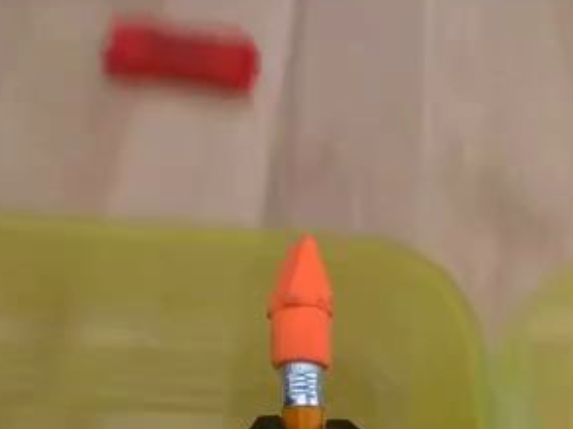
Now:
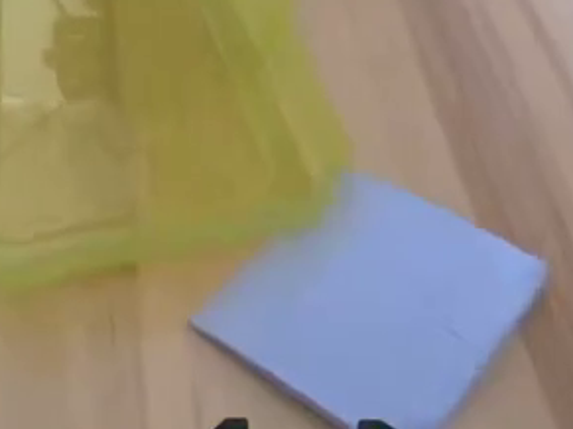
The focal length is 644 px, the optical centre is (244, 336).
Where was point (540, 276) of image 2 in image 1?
out of view
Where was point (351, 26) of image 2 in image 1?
out of view
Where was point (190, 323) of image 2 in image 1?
out of view
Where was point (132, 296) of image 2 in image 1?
out of view
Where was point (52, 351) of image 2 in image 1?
out of view
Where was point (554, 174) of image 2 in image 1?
out of view
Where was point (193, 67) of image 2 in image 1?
out of view
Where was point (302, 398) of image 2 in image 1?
out of view
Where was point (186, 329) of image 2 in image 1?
out of view
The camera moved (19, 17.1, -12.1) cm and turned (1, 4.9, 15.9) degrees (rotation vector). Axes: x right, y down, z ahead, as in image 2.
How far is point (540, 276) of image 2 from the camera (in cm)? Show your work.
Same point in image 1: out of view, so can't triangulate
Estimated depth ~ 19.1 cm
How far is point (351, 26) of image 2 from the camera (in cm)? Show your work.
Same point in image 1: out of view, so can't triangulate
Estimated depth ~ 25.2 cm
